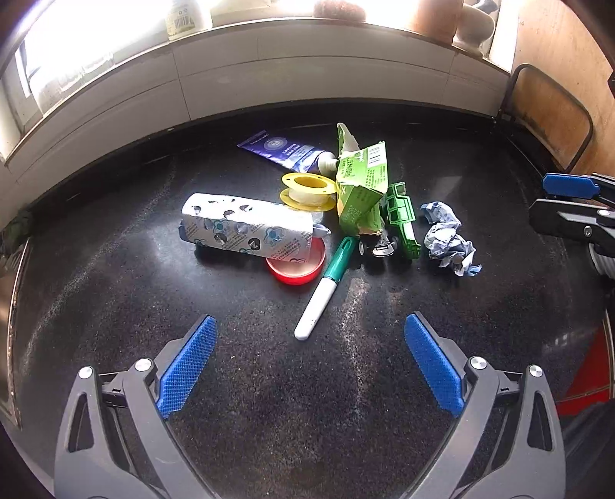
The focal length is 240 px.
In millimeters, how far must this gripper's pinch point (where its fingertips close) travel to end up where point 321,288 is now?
56

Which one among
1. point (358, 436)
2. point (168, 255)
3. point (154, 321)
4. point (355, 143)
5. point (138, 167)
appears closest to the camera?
point (358, 436)

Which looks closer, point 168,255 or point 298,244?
point 298,244

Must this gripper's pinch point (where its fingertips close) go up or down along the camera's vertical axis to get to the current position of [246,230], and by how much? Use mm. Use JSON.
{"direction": "up", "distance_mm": 50}

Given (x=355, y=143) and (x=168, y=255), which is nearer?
(x=168, y=255)

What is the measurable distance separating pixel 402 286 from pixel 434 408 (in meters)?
0.12

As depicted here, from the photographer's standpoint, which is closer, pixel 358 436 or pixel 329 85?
pixel 358 436

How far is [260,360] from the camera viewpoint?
16.5 cm

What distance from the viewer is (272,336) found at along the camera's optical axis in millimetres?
176

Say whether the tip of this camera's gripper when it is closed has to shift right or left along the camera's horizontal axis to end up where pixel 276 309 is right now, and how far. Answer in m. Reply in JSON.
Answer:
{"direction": "left", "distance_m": 0.026}

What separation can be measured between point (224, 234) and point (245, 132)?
213mm

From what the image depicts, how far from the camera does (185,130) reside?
28.2 centimetres

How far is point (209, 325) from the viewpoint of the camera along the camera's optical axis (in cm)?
10.5

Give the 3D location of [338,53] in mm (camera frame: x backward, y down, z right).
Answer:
(-249, -278, 42)

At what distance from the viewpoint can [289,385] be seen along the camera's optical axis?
15.6 centimetres

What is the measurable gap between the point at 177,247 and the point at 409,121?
417mm

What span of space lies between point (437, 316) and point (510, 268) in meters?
0.14

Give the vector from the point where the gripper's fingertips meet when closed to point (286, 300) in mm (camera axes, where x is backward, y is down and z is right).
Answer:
(-62, 8, -18)

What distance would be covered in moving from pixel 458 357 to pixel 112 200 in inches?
16.34

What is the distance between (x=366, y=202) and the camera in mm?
177

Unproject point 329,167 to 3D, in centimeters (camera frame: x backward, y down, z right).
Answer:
(-24.9, -8.9, 2.3)

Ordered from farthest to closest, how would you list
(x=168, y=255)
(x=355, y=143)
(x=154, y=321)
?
(x=355, y=143), (x=168, y=255), (x=154, y=321)

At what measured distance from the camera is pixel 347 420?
0.462 ft

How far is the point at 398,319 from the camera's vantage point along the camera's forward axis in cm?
18.3

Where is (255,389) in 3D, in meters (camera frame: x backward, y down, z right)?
(-0.153, 0.107, -0.040)

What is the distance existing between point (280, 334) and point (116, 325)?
171 millimetres

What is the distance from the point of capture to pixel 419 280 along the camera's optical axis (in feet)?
0.67
